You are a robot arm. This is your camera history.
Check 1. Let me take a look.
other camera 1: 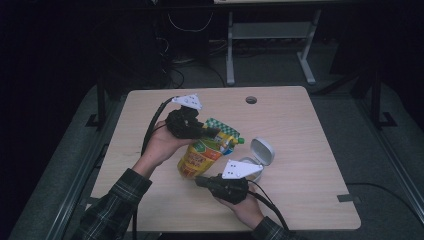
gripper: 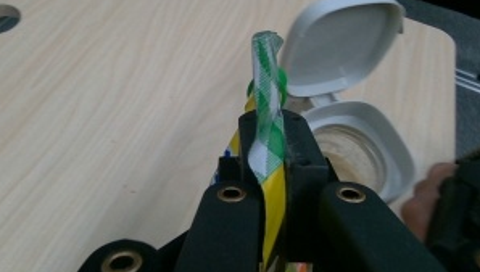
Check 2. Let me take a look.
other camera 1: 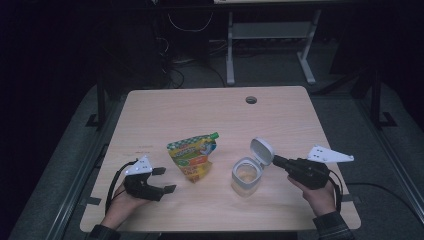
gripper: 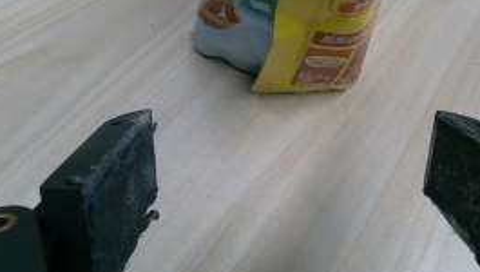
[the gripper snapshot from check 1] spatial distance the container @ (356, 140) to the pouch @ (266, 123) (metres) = 0.186
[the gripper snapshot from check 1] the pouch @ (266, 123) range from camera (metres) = 0.088
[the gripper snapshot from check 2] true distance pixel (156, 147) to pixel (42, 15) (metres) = 0.090
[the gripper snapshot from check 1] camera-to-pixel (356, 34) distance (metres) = 0.218
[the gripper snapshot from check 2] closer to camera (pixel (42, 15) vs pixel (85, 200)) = pixel (85, 200)
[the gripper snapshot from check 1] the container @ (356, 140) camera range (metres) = 0.256
